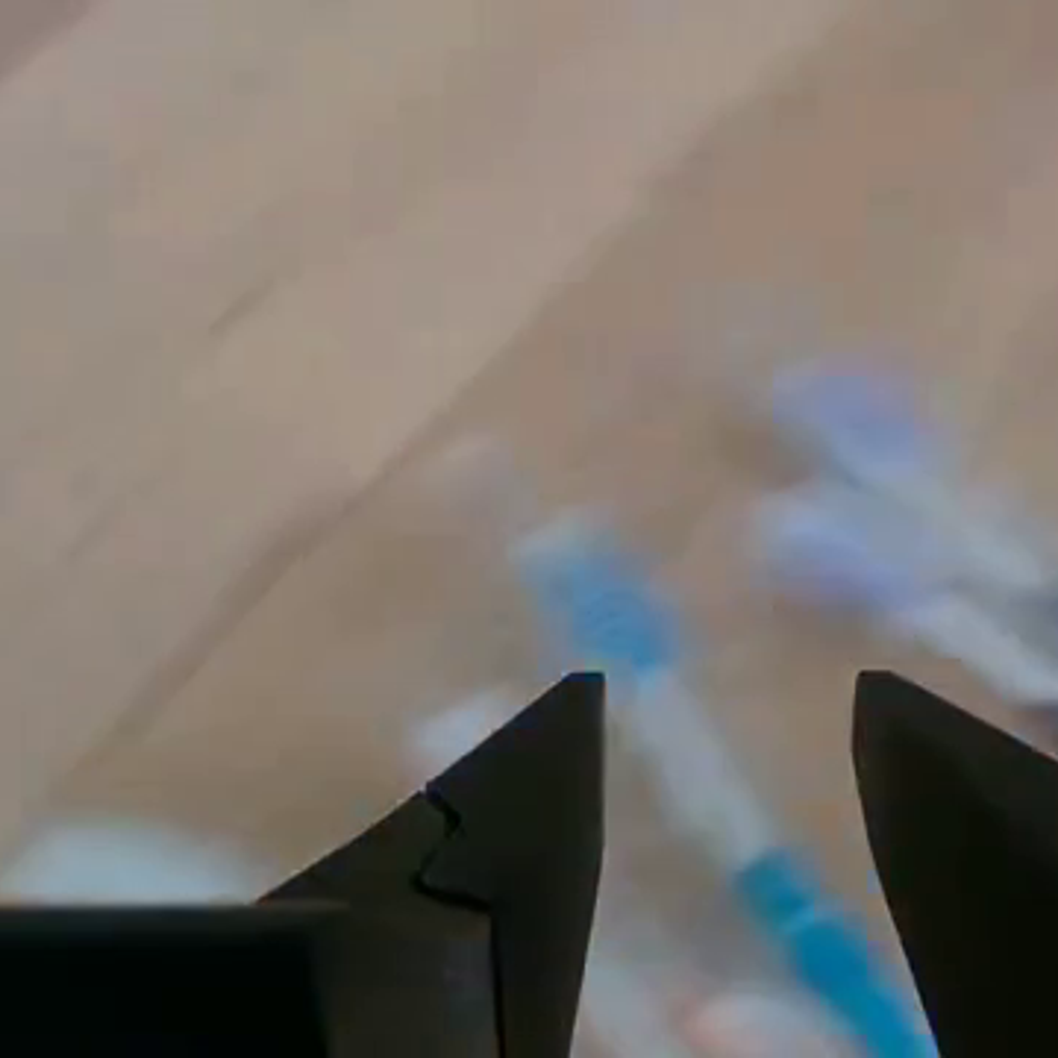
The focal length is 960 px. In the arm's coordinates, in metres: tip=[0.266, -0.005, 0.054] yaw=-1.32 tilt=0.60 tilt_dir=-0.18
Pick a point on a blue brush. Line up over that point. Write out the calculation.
Blue brush: pixel (677, 747)
Where the gripper would land: (602, 711)
Error right in the image ≈ 0.014 m
Error up in the image ≈ -0.007 m
Image right, in the arm's axes = (cos(yaw), sin(yaw)) = (cos(-1.32), sin(-1.32)) = (0.248, -0.969)
Image up, in the arm's axes = (-sin(yaw), cos(yaw)) = (0.969, 0.248)
Move = error right × image right + error up × image up = 0.014 × (0.248, -0.969) + (-0.007) × (0.969, 0.248) = (-0.003, -0.015) m
Target = tip + move = (0.266, -0.005) + (-0.003, -0.015) = (0.263, -0.020) m
Distance to move = √((-0.003)² + (-0.015)²) = 0.015 m
Lined up before moving (within 0.02 m)? 0.015 < 0.02, so yes
